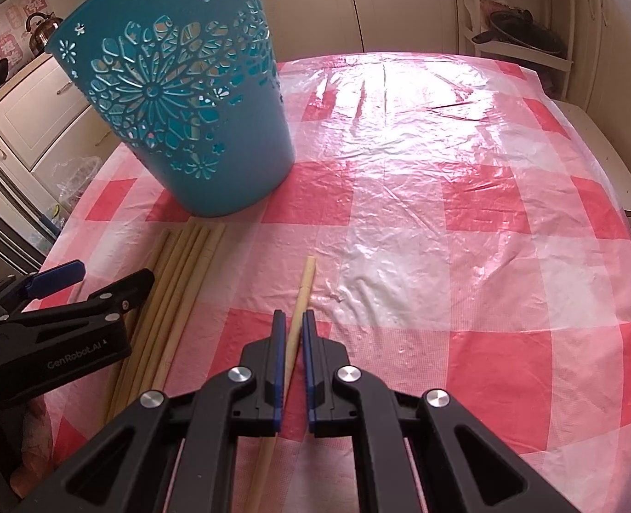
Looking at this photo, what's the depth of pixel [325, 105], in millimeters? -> Roughly 235 mm.
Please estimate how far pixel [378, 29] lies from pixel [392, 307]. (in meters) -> 1.075 m or so.
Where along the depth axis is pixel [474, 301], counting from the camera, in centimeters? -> I'd say 11.7 cm.
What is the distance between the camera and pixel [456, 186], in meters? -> Close to 0.156 m.
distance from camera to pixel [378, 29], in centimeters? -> Roughly 76.4 cm from the viewpoint.
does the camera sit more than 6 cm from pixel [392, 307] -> Yes
